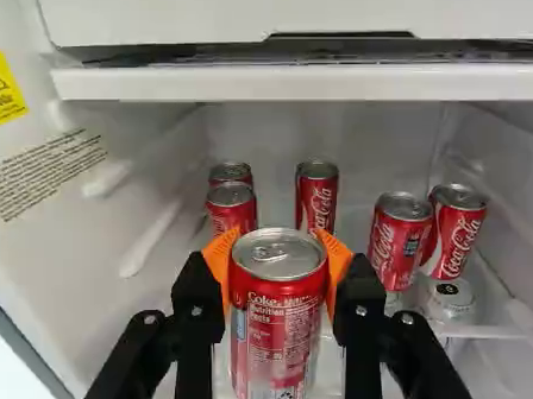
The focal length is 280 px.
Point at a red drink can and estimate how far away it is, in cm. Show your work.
Pixel: (231, 202)
Edge pixels: (207, 210), (256, 206)
Size in the image = √((256 − 207)² + (210 − 206)²) = 49 px
True size ≈ 5.5 cm
Depth = focal length × true size ÷ size in the image = 280 × 5.5 ÷ 49 = 31.4 cm
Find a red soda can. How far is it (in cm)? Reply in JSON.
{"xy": [401, 226], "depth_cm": 29.4}
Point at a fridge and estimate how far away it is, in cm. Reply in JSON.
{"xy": [36, 10], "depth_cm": 15.2}
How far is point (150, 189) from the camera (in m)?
0.288
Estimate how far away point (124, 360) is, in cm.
10.4
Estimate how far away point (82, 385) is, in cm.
21.3
